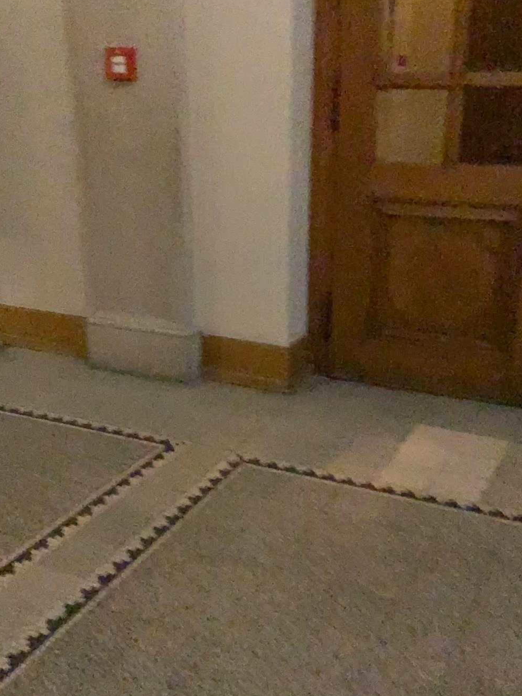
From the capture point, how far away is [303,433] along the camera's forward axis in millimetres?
3560

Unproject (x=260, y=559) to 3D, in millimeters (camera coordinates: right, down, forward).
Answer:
(-3, 673, 2655)

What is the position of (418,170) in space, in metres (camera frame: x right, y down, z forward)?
(0.70, -0.79, 3.77)

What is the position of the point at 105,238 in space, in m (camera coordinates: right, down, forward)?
(-0.77, -0.54, 4.15)

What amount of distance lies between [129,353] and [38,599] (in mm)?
1888

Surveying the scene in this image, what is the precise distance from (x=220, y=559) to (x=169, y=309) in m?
1.73

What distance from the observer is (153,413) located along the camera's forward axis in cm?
377

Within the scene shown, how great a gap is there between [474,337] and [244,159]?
134 centimetres

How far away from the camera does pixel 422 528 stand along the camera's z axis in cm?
284

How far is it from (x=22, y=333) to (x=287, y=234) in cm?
173

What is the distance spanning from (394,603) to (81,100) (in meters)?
2.75

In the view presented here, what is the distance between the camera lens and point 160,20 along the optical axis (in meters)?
3.70

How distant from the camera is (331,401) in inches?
153

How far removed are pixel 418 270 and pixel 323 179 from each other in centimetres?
61

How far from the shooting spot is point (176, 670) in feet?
7.09

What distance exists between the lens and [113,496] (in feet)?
10.0

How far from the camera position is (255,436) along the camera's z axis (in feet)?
11.6

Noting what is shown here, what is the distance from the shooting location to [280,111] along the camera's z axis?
3.73m
